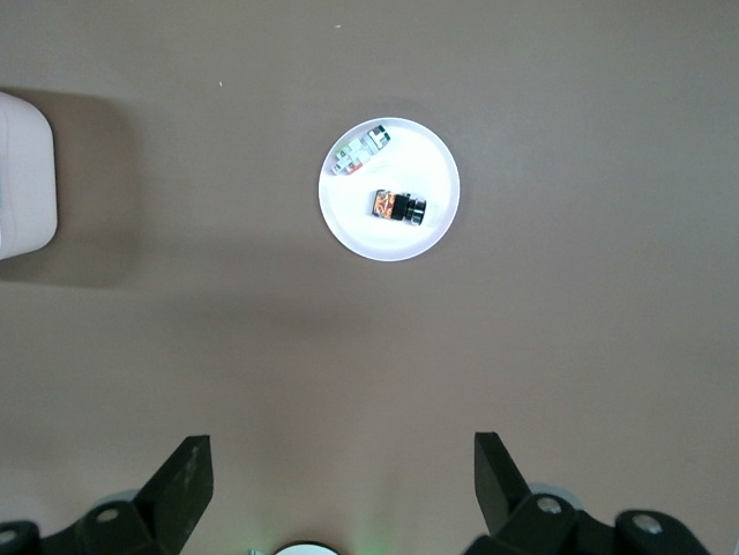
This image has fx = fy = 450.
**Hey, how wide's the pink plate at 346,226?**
About 186mm

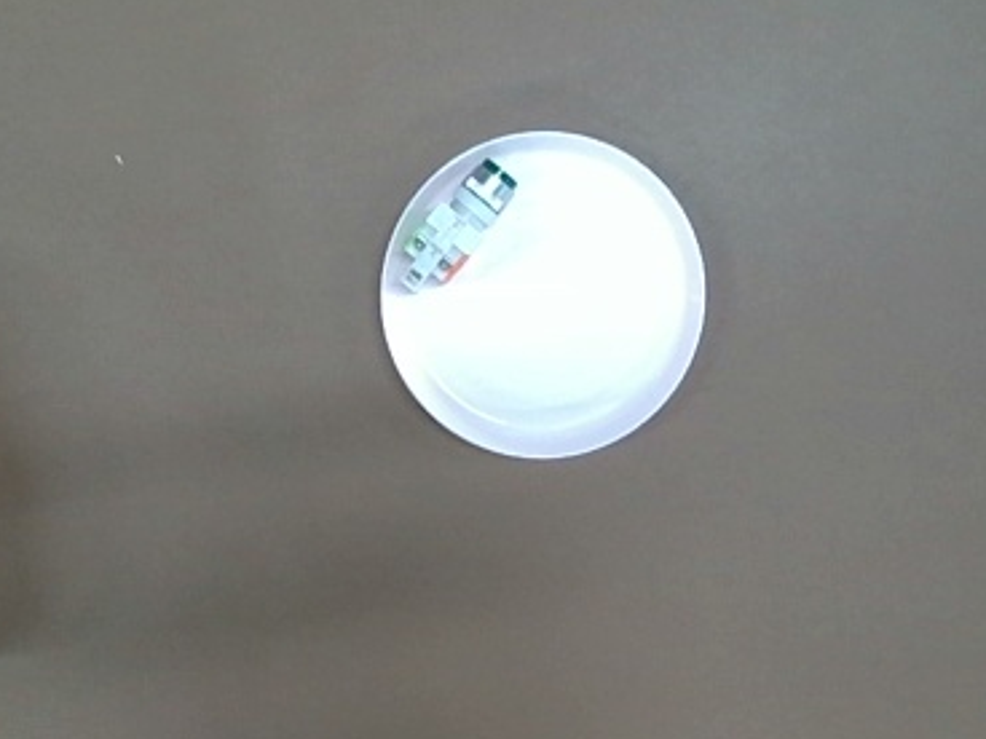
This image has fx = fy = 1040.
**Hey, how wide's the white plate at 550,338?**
About 185mm

